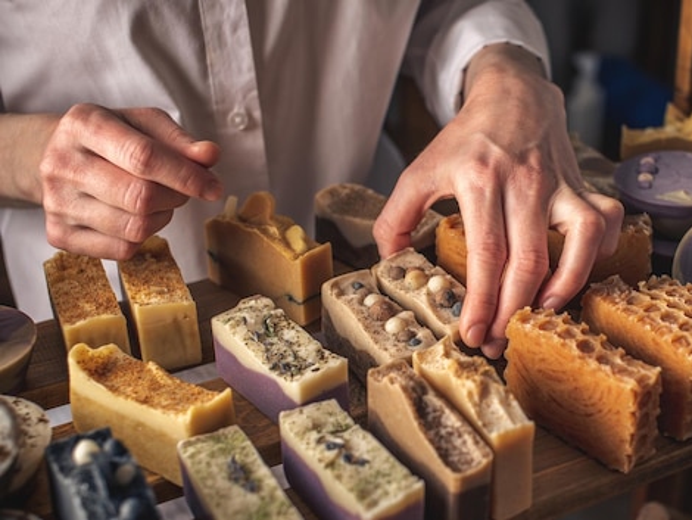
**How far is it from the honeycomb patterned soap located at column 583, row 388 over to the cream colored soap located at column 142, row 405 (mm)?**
195 mm

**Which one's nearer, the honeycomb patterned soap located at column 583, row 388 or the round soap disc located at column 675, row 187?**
The honeycomb patterned soap

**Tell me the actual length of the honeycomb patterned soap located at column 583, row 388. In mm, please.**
86 mm

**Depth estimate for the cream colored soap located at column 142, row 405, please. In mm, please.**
692 mm

